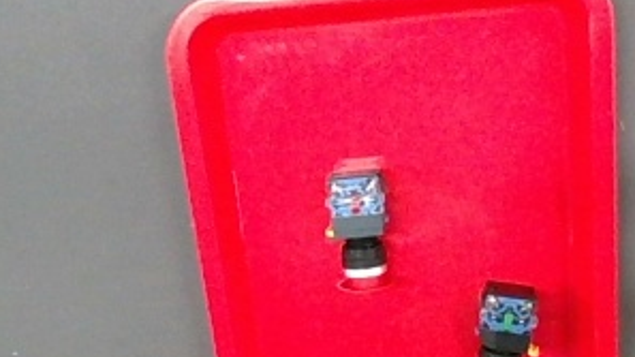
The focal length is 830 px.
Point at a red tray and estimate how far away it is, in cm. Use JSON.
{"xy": [469, 75], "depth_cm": 51.7}
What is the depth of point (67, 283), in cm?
58.4
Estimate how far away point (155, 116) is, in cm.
54.3
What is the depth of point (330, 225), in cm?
53.7
